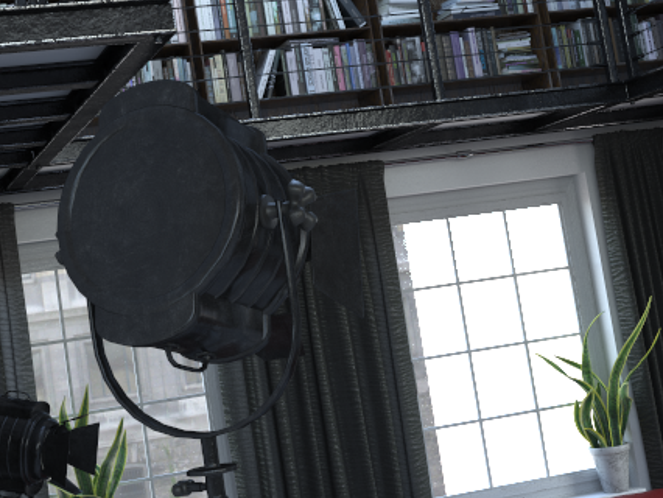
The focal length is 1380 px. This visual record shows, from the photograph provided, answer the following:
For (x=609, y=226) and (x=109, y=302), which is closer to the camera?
(x=109, y=302)

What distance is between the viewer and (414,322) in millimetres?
6970

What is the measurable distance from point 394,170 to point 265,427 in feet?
4.68

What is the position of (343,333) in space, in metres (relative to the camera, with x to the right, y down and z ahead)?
(0.05, 0.39, 6.54)

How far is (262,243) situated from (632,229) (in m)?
5.46

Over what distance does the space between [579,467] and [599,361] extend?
1.79 ft

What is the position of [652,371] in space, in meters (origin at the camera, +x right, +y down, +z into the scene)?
(1.59, 0.60, 7.09)

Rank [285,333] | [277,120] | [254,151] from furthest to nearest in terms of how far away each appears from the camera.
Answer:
[277,120]
[285,333]
[254,151]

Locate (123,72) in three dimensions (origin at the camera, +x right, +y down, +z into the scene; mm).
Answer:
(-556, -472, 3643)

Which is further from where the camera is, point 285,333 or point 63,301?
point 63,301

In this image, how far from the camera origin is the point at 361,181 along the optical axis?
6689 millimetres

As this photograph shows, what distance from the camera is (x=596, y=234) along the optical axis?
23.6ft

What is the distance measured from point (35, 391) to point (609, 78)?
9.57ft

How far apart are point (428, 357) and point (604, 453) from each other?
0.99 metres

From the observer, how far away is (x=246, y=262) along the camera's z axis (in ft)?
6.27

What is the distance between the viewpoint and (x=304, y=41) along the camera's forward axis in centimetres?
646

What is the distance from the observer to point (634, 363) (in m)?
7.11

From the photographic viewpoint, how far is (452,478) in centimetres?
696

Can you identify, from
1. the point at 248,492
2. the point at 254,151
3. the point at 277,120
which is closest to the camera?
the point at 254,151

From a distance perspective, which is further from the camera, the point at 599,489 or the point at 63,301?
the point at 599,489

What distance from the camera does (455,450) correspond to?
22.9 feet

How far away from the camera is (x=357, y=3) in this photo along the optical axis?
6.66 metres

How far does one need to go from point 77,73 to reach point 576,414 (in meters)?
4.09
